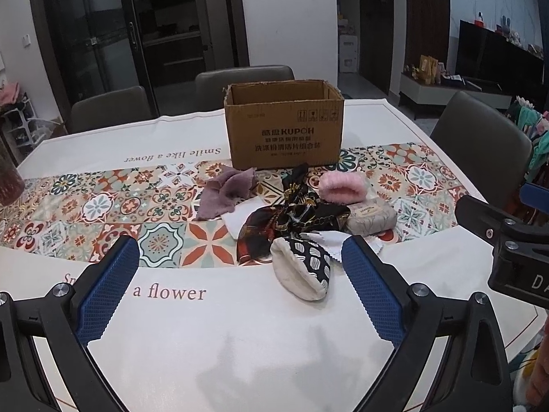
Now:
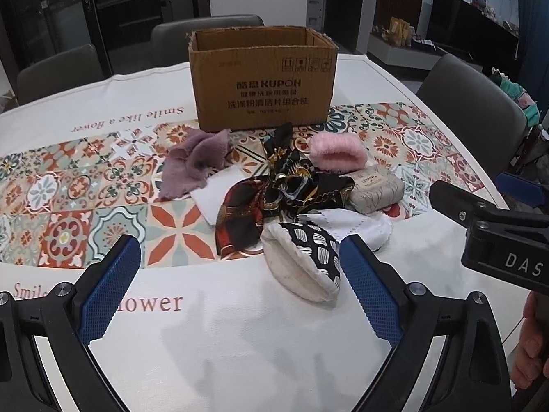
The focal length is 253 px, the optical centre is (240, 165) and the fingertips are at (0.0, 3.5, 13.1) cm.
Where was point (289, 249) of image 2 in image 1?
[289, 257]
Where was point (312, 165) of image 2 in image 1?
[319, 197]
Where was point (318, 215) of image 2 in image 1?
[316, 234]
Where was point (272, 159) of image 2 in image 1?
[287, 192]
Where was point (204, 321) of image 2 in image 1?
[221, 308]
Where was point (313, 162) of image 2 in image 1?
[320, 195]
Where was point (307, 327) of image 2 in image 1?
[300, 320]
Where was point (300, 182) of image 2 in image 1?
[304, 209]
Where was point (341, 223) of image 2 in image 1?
[336, 242]
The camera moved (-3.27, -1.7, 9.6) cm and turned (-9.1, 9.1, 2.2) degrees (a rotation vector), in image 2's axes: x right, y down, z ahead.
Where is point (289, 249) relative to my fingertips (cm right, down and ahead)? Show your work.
Match in image 1: (289, 257)
Lens distortion: small
Without the rotation = (289, 257) rotated by (9.1, -9.1, -2.2) degrees = (249, 211)
Shift in x = 249 - 289 = -40 px
Pixels from centre = 249 - 240 = 9 px
Depth = (focal length * move right - pixels from centre * move ahead) / shift = (253 * (-3.27) - 9 * 9.6) / (-40) = (-827.31 - 86.4) / (-40) = -913.71 / (-40) = 22.8 cm
Right of the camera: about 4.7 cm
Down from the camera: about 8.0 cm
Offset = (right, down, depth) - fingertips = (4.7, 8.0, 22.8) - (0.0, 3.5, 13.1) = (4.7, 4.5, 9.7) cm
Between the fingers? no
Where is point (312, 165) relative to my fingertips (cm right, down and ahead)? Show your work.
Match in image 1: (319, 197)
Lens distortion: small
Without the rotation = (319, 197) rotated by (9.1, -9.1, -2.2) degrees = (277, 154)
Shift in x = 277 - 312 = -35 px
Pixels from centre = 277 - 240 = 37 px
Depth = (focal length * move right - pixels from centre * move ahead) / shift = (253 * (-3.27) - 37 * 9.6) / (-35) = (-827.31 - 355.2) / (-35) = -1182.51 / (-35) = 33.8 cm
Right of the camera: about 10.0 cm
Down from the camera: about -0.1 cm
Offset = (right, down, depth) - fingertips = (10.0, -0.1, 33.8) - (0.0, 3.5, 13.1) = (10.0, -3.6, 20.7) cm
Between the fingers? no
